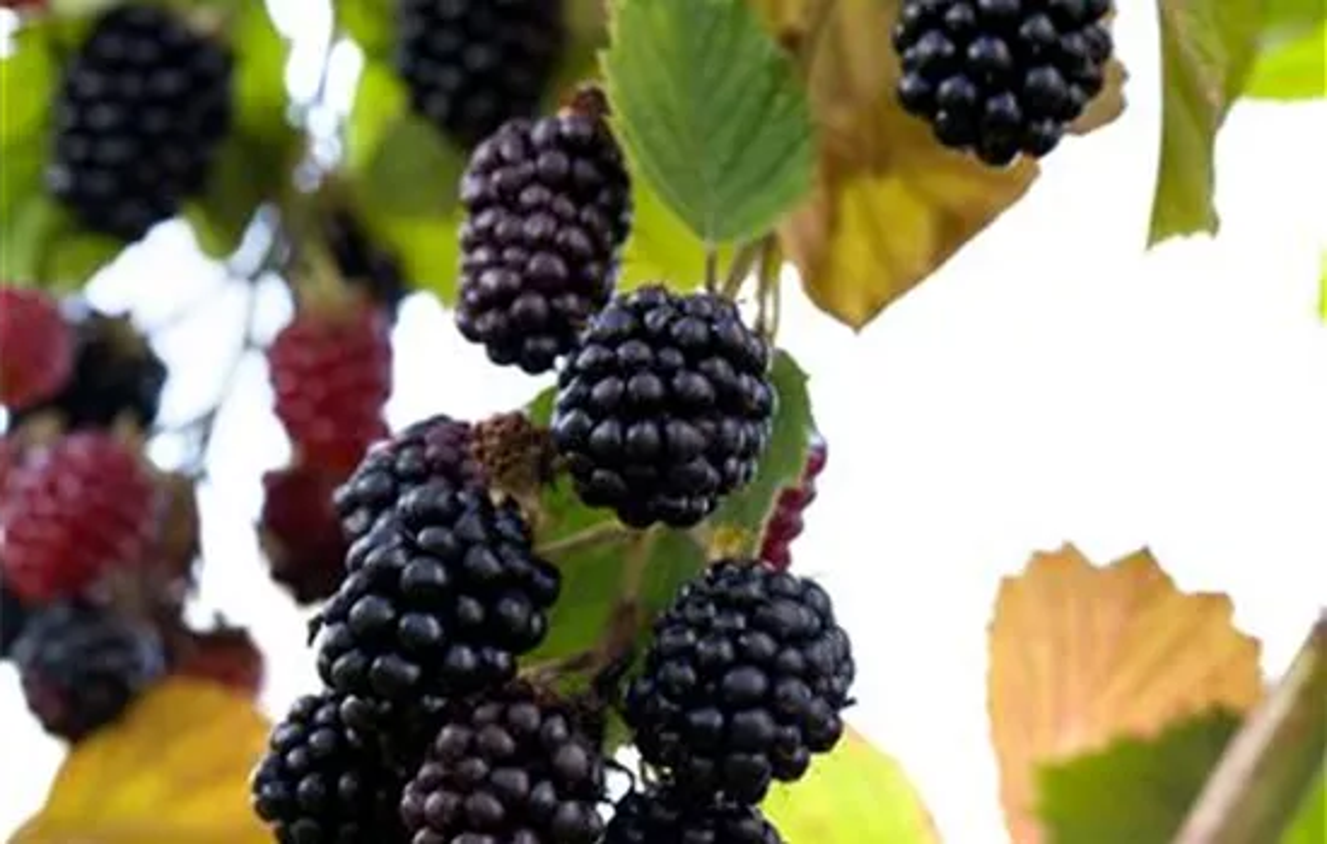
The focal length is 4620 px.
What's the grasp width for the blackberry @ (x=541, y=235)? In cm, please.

1.5

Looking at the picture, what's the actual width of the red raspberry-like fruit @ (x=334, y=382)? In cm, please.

1.9

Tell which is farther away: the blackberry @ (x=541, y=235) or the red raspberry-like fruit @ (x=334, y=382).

red raspberry-like fruit

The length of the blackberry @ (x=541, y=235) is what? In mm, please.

26

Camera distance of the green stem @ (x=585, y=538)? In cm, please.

41.4

